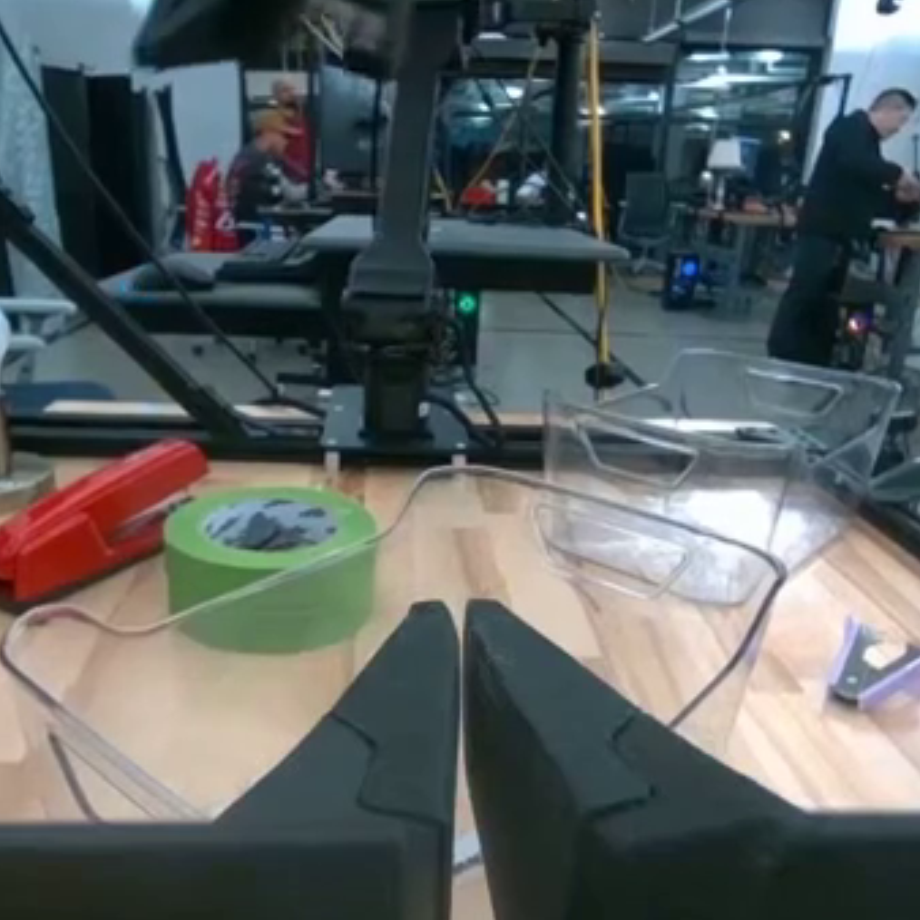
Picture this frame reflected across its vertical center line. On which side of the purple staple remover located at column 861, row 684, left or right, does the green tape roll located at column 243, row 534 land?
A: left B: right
B: right

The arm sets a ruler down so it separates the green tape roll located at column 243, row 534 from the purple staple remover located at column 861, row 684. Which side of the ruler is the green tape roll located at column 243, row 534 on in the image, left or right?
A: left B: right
A: left

